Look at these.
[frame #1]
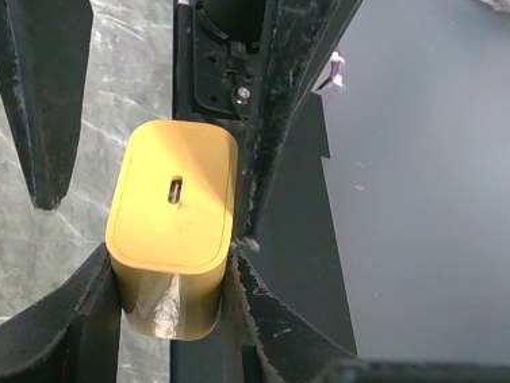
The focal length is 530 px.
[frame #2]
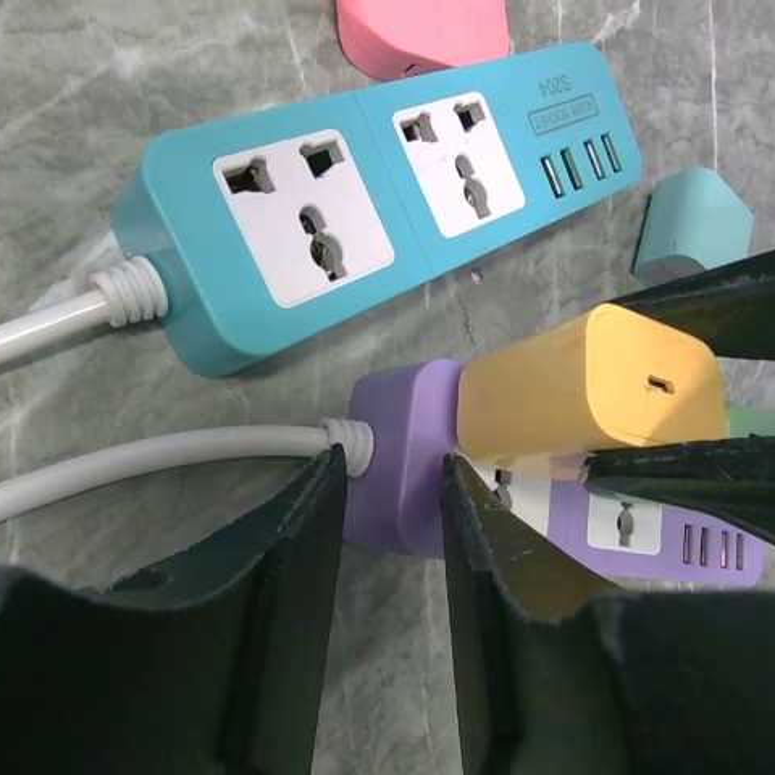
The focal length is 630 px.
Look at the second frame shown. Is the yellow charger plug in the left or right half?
right

